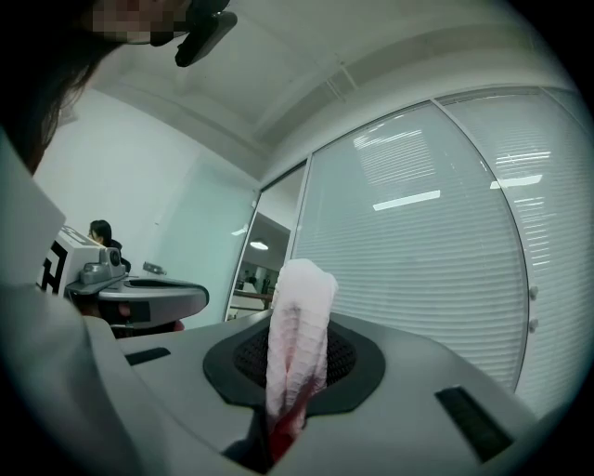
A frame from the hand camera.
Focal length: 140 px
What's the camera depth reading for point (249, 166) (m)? 2.09
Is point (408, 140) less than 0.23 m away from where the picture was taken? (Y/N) N
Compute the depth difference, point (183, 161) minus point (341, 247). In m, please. 0.54
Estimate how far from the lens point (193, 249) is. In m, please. 1.27
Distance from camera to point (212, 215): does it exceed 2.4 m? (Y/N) N
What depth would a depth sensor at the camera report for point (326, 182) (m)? 0.95
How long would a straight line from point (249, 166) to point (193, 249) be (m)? 1.55
